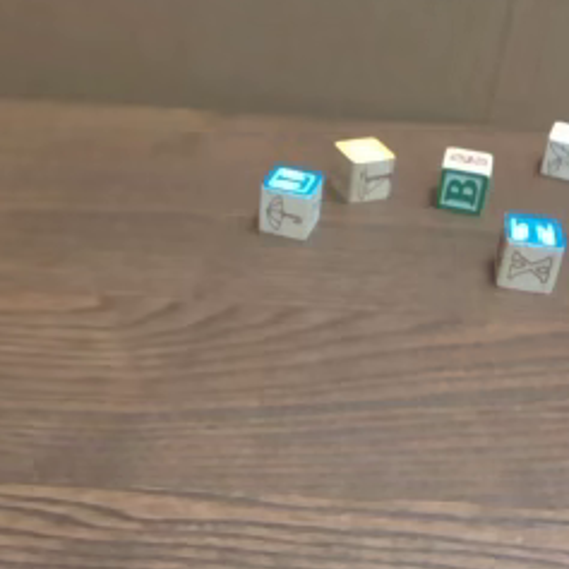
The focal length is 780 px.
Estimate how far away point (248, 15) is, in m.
0.594
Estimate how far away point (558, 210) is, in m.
0.502
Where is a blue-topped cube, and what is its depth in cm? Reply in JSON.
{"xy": [294, 183], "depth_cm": 44.8}
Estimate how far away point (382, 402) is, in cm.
34.3
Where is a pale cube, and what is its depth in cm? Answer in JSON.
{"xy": [534, 243], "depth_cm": 40.8}
